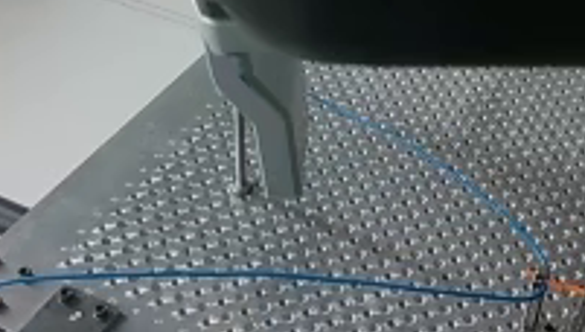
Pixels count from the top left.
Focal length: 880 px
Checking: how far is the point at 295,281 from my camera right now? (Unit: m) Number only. 0.684
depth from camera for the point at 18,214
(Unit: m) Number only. 0.773
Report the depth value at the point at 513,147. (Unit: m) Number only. 0.802
